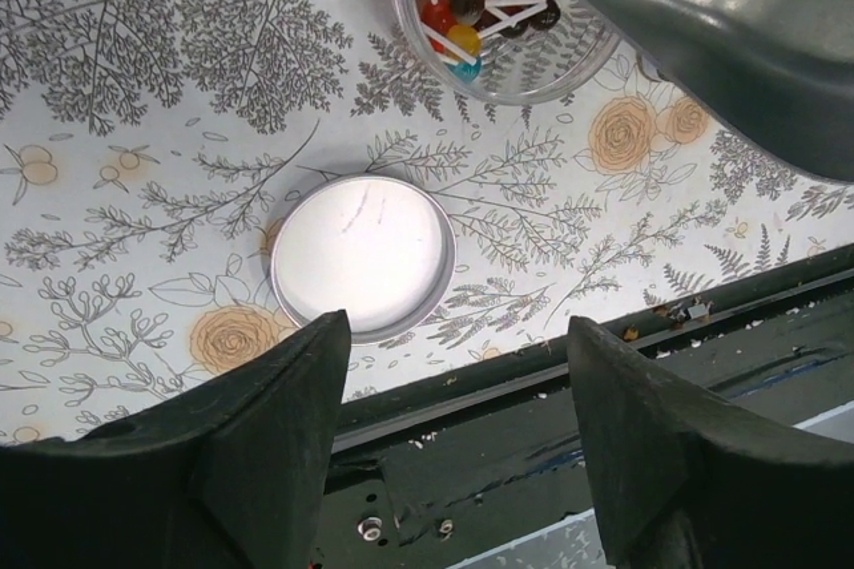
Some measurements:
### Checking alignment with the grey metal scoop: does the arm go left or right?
right

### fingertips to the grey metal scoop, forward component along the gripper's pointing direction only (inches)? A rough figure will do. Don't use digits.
four inches

